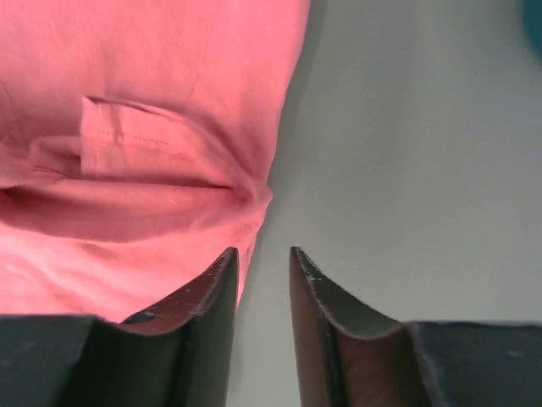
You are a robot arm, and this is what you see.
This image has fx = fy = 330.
Is the surface at (x=449, y=259) located more distant from the camera compared to the surface at (x=46, y=122)? Reply YES or NO. Answer: YES.
What distance is the surface at (x=464, y=147) from the camera at? Answer: 20.0 centimetres.
Estimate the true distance between the surface at (x=450, y=141) and the surface at (x=102, y=159). Answer: 20.2 centimetres.
What's the depth to the surface at (x=102, y=159)? Answer: 18.2 centimetres.
